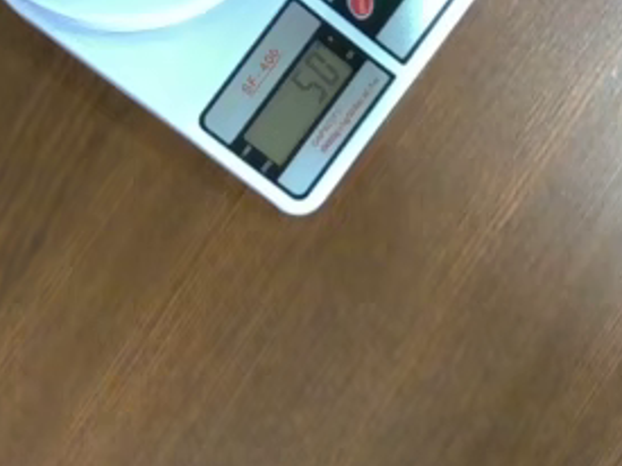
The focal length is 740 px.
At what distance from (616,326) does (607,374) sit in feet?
0.070

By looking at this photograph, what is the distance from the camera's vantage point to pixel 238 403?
1.048 feet

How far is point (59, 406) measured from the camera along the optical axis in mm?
316

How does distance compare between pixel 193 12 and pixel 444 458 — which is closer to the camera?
pixel 193 12

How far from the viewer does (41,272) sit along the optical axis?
1.053 feet

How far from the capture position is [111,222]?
324mm

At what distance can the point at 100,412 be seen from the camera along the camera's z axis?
0.316 m

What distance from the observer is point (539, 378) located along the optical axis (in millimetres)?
326

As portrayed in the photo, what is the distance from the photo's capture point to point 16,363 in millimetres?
317

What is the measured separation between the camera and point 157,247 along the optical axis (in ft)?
1.063

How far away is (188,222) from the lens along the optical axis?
0.326m

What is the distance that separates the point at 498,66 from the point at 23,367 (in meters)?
0.251

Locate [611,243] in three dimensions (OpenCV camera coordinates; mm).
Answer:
(134, 5, 333)

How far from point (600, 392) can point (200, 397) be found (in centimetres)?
17.7

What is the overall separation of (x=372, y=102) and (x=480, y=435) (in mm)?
153

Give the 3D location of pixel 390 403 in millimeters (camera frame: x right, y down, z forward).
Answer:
(35, 76, 322)

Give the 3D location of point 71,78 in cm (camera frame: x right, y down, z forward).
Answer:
(-10.8, -6.9, 32.9)

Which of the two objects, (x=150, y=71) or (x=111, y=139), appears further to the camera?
(x=111, y=139)

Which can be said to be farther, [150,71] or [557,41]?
[557,41]

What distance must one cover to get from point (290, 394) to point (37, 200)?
142 mm
